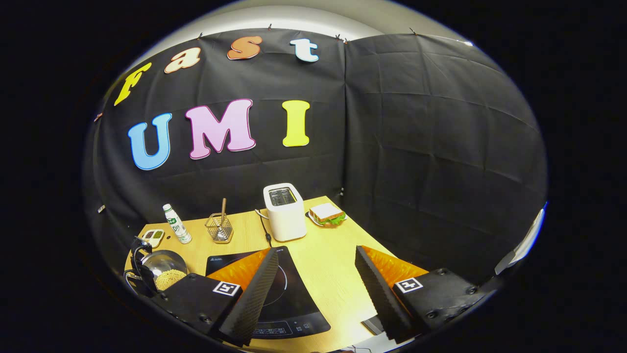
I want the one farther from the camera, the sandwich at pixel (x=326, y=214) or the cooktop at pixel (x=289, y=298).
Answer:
The sandwich is deeper.
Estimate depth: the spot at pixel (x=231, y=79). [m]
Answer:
About 0.586 meters.
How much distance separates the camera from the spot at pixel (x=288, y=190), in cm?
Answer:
Its depth is about 58.9 centimeters.
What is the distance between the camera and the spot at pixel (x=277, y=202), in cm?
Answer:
Close to 50.0 centimeters.
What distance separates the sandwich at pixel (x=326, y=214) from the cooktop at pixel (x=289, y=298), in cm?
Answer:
37.9 centimeters
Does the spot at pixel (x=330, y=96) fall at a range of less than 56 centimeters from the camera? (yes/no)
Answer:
No
